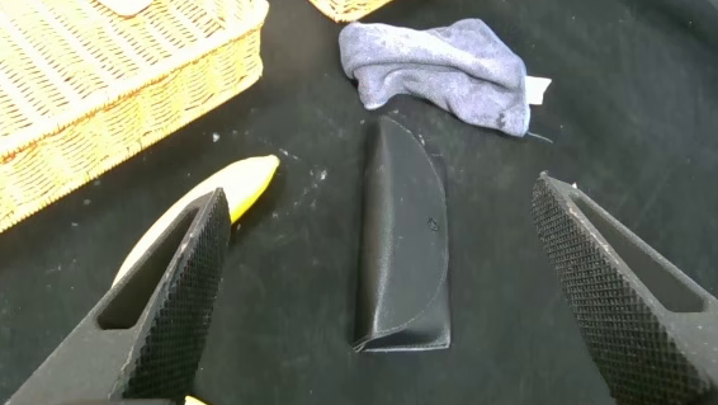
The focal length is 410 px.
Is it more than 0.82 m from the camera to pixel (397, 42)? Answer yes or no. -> no
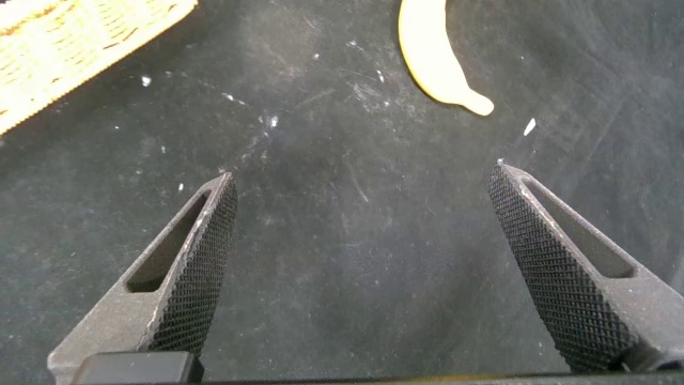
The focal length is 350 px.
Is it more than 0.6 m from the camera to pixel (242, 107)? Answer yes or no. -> no
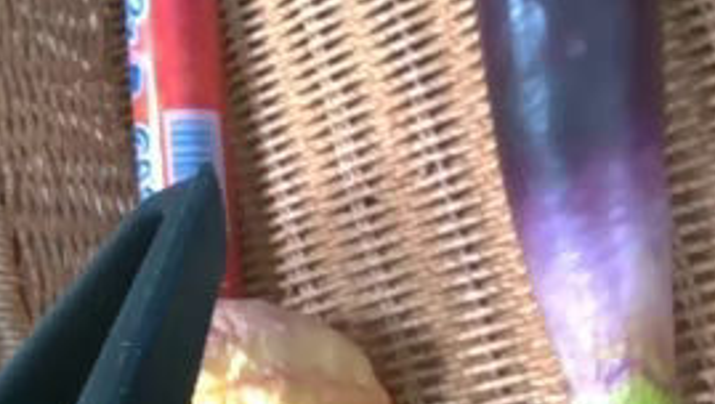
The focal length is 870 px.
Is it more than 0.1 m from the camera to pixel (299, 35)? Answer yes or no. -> yes
